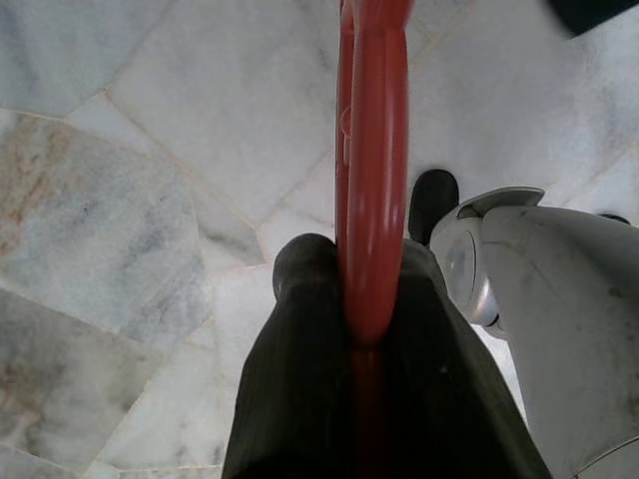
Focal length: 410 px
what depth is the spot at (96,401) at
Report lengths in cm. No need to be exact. About 77 centimeters.
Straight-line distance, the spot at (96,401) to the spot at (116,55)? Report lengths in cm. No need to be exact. Estimated: 62 centimeters.
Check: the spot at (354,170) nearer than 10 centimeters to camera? yes
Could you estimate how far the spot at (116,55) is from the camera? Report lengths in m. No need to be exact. Close to 0.64 meters.
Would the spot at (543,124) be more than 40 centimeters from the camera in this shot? yes
